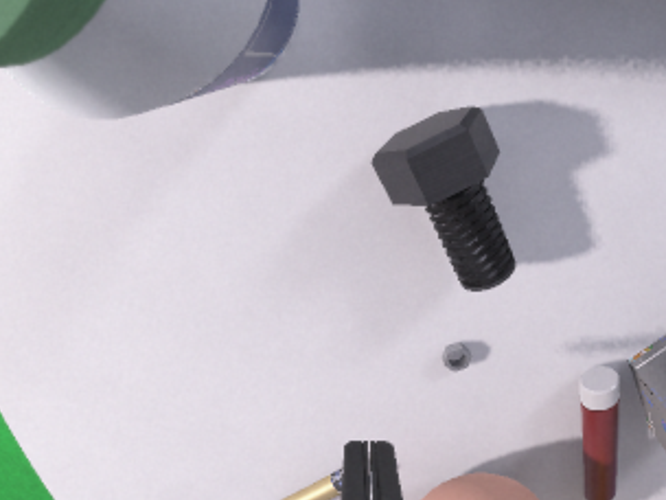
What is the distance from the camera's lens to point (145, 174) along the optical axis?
0.520 feet

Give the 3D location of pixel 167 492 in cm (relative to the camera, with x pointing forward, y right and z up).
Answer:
(21.8, -8.2, -12.1)

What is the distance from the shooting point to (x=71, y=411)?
200 mm

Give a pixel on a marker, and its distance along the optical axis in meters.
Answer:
(599, 435), 0.181 meters

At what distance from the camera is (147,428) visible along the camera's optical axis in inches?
7.92

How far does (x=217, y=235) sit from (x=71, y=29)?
0.416 ft

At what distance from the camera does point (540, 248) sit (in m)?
0.17

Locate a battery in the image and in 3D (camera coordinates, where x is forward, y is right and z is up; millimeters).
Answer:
[312,496], at (202, -10, -110)

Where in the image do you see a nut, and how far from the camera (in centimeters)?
[456,362], 18.3 centimeters

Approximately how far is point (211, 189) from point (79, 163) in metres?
0.05

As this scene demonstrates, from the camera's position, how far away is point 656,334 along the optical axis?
0.18 meters

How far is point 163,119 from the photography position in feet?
0.50

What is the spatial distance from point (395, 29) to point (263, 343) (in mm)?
119

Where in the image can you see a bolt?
(445, 174)

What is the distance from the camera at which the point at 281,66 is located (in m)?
0.14

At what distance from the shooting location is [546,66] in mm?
143

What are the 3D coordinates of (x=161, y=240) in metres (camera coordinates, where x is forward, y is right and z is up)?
(0.167, -0.060, 0.003)
